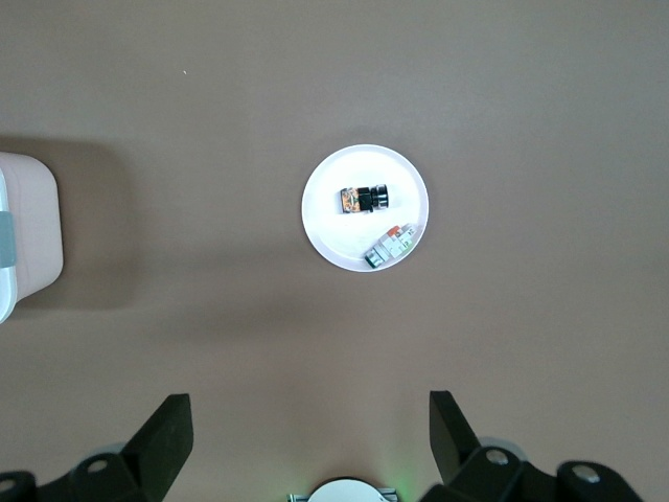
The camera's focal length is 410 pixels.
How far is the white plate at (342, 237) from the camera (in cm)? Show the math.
Actual size: about 18.4 cm
Edge pixels: (365, 144), (365, 271)
Size in the image = 271 - 144 = 127 px
Distance from the camera = focal length * actual size / size in the image = 410 * 18.4 / 127 = 59.4 cm
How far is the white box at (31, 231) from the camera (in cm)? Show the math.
Actual size: about 18.5 cm
Edge pixels: (31, 158), (31, 294)
Size in the image = 294 - 158 = 136 px
Distance from the camera = focal length * actual size / size in the image = 410 * 18.5 / 136 = 55.8 cm
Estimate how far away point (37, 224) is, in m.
0.533
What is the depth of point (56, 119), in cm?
57.8
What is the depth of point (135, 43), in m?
0.559
